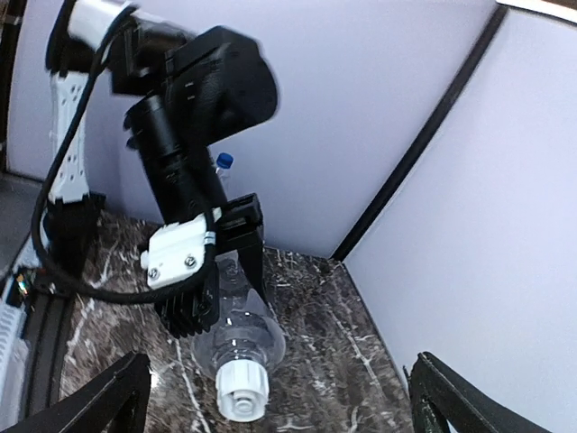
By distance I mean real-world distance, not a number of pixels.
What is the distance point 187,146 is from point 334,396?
0.545m

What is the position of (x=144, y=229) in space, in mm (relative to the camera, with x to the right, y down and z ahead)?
(-306, 28, 653)

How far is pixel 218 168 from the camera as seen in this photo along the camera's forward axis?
0.591 metres

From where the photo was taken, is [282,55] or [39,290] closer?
[39,290]

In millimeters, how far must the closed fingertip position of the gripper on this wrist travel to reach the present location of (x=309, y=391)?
515

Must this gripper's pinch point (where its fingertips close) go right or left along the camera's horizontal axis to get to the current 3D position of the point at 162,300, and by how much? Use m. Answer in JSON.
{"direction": "left", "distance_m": 0.062}

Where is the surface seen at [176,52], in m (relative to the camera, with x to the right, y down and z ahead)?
(-0.074, -0.117, 0.191)

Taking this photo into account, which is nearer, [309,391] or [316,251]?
[309,391]

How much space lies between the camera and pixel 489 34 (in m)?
0.604

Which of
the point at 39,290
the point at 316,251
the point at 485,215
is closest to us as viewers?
the point at 39,290

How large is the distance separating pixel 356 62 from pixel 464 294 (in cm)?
57.5

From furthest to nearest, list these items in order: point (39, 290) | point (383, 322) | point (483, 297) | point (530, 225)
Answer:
1. point (383, 322)
2. point (483, 297)
3. point (530, 225)
4. point (39, 290)

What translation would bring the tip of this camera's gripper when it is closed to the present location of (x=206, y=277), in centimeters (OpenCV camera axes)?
(-4.1, -1.9, 7.1)

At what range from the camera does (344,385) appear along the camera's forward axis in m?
0.568

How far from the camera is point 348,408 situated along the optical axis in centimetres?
52.4

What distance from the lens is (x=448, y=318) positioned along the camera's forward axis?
617 mm

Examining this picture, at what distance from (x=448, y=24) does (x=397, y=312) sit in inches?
29.95

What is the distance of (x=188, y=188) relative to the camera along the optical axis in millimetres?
220

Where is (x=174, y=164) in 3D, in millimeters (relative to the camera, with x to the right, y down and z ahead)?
(-77, -38, 215)

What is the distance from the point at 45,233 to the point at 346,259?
2.755 feet

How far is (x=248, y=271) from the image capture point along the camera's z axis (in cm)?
23.6

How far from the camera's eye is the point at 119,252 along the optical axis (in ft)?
1.862

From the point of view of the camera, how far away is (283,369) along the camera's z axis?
541 millimetres

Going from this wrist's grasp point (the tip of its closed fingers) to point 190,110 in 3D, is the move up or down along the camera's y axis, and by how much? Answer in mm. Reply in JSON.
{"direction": "up", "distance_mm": 118}

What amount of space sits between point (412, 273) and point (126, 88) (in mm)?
753

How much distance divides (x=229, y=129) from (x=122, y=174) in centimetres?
57.4

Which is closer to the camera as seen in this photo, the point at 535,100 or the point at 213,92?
the point at 213,92
